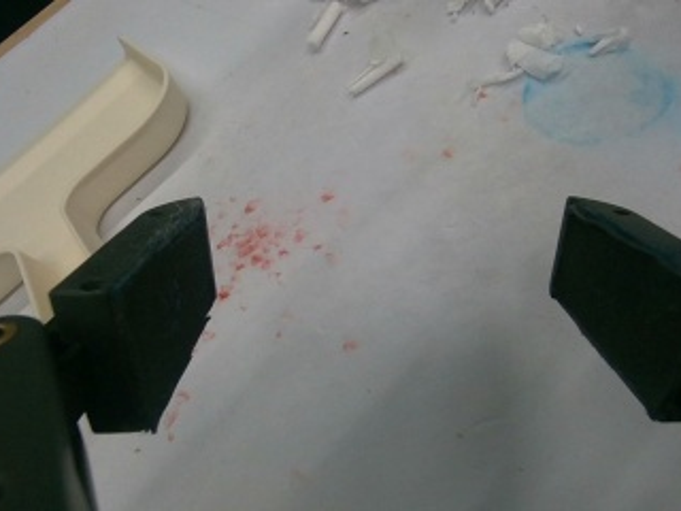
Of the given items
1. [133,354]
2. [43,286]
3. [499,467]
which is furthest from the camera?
[43,286]

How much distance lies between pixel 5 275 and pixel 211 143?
0.328 feet

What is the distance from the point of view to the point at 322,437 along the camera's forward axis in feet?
0.42

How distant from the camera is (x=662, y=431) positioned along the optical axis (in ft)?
0.33

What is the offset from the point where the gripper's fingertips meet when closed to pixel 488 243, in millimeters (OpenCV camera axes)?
(36, 1, 31)

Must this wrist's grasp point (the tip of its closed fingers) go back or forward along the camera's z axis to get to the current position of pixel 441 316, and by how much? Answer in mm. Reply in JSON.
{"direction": "forward", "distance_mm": 25}

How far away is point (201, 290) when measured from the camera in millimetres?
102

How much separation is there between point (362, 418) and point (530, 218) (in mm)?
77

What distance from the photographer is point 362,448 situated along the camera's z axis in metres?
0.12

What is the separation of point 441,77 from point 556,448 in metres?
0.14

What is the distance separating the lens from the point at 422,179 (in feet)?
0.52

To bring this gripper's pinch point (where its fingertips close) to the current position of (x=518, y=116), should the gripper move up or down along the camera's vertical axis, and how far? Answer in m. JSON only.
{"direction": "up", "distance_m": 0.044}

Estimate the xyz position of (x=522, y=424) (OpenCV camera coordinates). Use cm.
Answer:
(4.5, 4.2, 11.1)

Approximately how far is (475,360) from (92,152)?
0.22 meters

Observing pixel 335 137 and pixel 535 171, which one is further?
pixel 335 137

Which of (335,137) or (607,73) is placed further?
(335,137)

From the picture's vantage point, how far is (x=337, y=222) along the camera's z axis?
163mm

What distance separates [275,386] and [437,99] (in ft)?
0.39

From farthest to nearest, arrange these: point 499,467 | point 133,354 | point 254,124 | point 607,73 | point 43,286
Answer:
point 254,124 → point 43,286 → point 607,73 → point 499,467 → point 133,354

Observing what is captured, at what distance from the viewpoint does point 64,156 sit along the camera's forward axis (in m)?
0.25

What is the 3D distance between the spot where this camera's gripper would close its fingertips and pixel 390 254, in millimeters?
42

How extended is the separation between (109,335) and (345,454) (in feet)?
0.24

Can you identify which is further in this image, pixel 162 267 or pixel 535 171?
pixel 535 171

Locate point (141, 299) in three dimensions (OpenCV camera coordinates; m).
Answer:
(-0.033, 0.007, 0.078)

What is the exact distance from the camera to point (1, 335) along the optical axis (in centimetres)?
7.3

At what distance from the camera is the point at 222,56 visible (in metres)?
0.25

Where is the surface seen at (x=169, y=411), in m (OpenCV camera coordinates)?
(-0.054, 0.050, 0.149)
